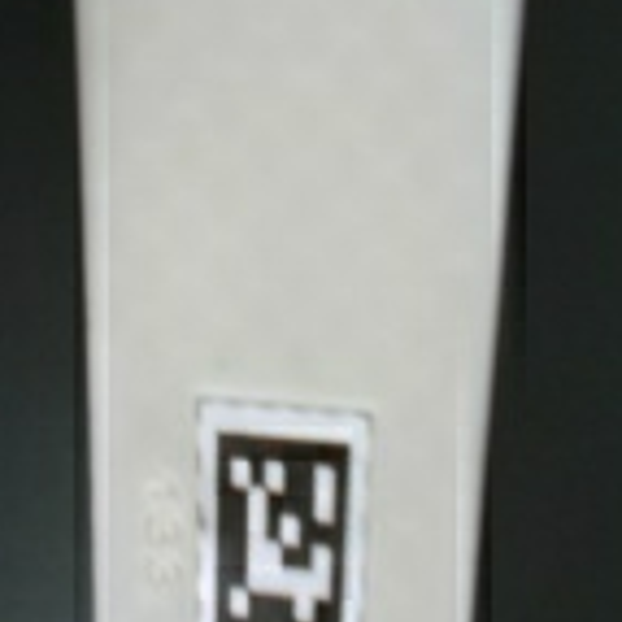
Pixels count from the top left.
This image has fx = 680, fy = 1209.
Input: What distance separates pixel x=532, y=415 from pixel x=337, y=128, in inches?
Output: About 2.4 in.
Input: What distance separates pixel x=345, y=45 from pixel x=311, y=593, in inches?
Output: About 1.8 in.
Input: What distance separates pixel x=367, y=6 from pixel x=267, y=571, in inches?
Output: About 1.9 in.
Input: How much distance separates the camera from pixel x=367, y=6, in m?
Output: Depth: 0.093 m.
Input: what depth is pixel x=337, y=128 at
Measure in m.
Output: The depth is 0.095 m.
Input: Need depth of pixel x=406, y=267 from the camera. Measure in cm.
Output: 9.8 cm.
